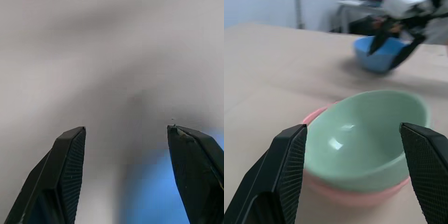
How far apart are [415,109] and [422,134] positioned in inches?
5.21

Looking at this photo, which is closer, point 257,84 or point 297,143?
point 297,143

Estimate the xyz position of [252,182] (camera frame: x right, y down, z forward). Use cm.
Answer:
(-2.5, 2.1, 6.0)

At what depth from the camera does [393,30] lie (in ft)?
1.092

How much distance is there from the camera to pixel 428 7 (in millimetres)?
274

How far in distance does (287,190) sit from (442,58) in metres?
0.634

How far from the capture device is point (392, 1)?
27.5 cm

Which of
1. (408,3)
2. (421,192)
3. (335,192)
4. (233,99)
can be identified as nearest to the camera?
(421,192)

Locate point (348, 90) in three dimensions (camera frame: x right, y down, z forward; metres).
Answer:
(0.025, -0.043, 0.412)

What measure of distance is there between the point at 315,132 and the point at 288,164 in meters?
0.160

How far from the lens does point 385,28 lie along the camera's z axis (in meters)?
0.337

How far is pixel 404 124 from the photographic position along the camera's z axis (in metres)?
0.100

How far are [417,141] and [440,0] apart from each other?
27.0 cm

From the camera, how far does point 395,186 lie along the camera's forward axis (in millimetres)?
177

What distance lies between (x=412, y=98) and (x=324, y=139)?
0.107 meters

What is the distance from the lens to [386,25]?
0.332 meters

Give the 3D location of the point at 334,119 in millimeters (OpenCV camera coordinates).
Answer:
(-2, 9, 248)

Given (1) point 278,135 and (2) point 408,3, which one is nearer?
(1) point 278,135

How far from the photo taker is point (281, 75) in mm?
475

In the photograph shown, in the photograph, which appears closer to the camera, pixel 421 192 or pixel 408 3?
pixel 421 192

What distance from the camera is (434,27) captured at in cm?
29.5

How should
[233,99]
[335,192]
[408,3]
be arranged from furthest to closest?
[233,99], [408,3], [335,192]
